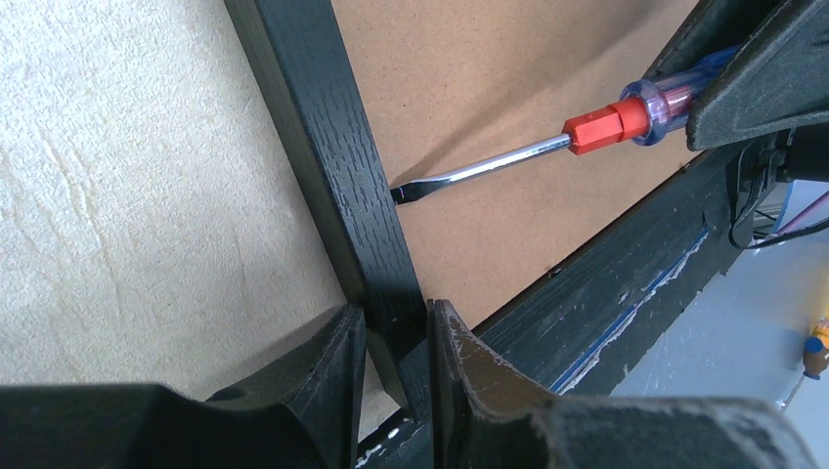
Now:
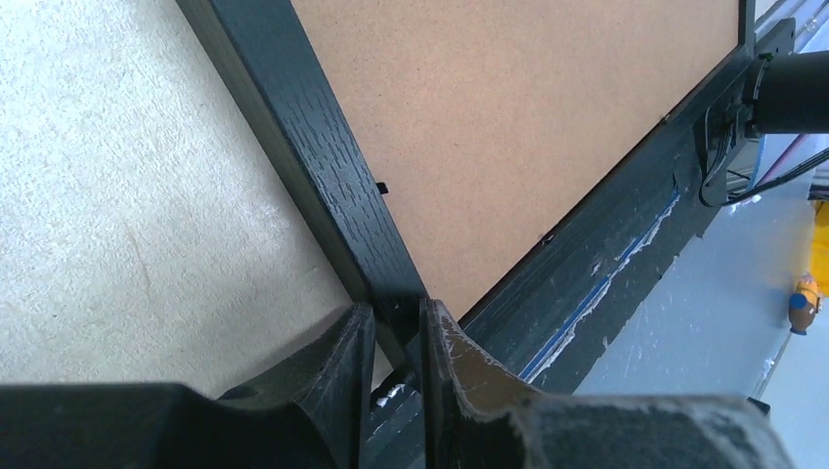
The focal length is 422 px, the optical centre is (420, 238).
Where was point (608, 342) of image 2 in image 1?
[628, 369]
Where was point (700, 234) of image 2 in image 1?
[723, 272]
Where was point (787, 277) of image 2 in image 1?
[804, 319]
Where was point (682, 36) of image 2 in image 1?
hidden
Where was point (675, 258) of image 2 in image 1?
[698, 293]
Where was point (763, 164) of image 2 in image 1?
[789, 211]
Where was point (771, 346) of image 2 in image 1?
[783, 388]
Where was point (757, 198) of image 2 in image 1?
[781, 243]
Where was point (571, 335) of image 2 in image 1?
[595, 359]
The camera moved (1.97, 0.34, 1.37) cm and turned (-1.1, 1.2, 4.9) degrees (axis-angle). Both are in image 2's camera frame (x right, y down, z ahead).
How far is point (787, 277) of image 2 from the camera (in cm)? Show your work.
Match in image 1: (804, 319)
Lens distortion: small
With the camera's turn undone = (804, 319) rotated by (1.1, -1.2, -4.9) degrees = (792, 277)
Shift in x = 792 - 787 = 5 px, too small to triangulate
Depth ≈ 60.8 cm
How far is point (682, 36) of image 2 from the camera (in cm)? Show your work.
Match in image 1: hidden, so can't triangulate
Depth ≈ 26.9 cm
